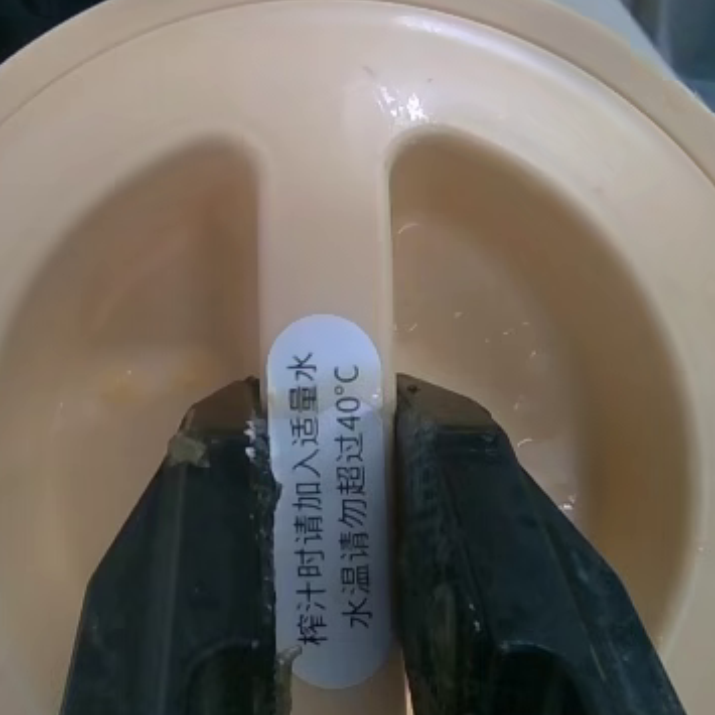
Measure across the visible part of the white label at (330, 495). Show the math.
Real span ≈ 4.0 cm
Opposite edges: (324, 314), (337, 687)
Apparent span = √((337 − 324)² + (687 − 314)²) = 373 px
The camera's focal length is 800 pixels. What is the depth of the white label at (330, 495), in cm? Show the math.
Distance from the camera = focal length × real span ÷ apparent span = 800 × 4.0 ÷ 373 = 8.6 cm
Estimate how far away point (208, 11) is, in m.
0.109
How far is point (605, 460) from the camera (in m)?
0.106
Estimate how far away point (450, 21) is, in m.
0.109
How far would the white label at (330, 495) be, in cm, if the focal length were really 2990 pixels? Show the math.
Distance from the camera = focal length × real span ÷ apparent span = 2990 × 4.0 ÷ 373 = 32.1 cm
